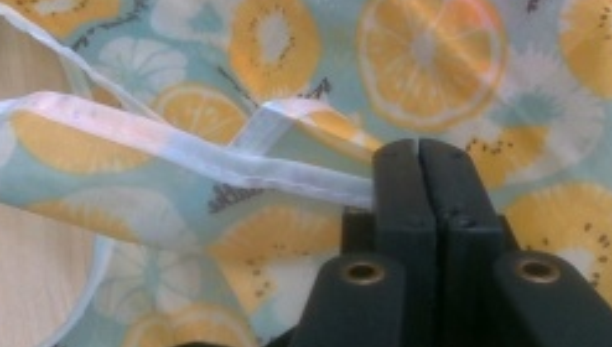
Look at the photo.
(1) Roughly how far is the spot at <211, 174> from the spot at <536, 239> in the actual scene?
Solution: about 8.4 cm
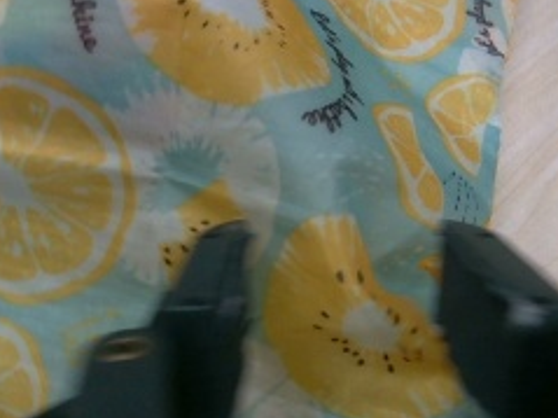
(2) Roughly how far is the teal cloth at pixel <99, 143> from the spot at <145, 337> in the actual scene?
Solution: about 8.4 cm
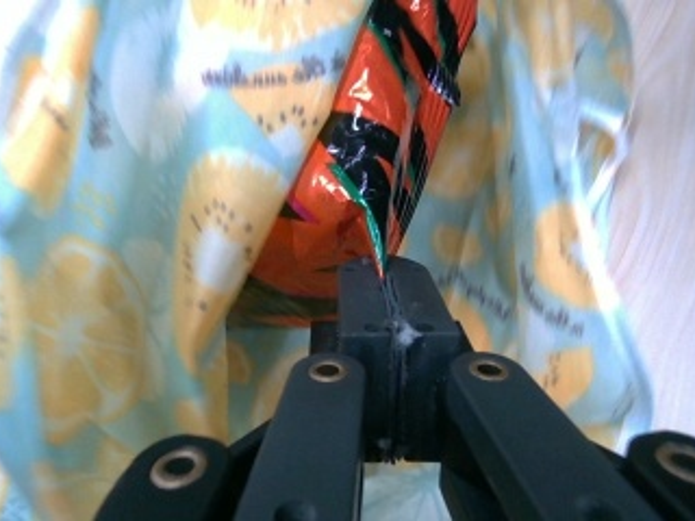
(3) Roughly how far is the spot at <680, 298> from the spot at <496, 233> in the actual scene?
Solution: about 8.4 cm
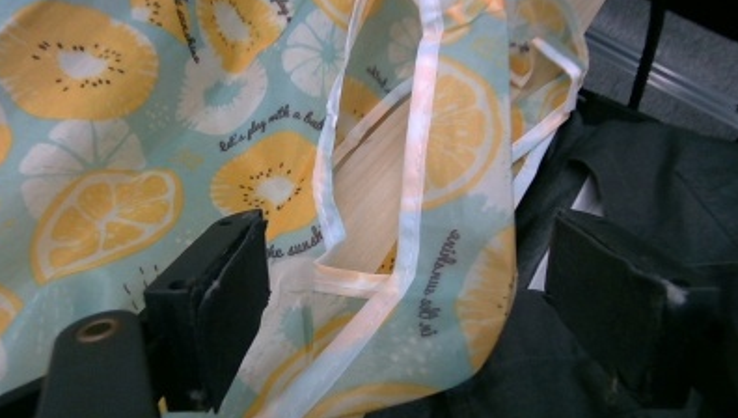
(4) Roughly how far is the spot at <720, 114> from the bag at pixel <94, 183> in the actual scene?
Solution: about 141.0 cm
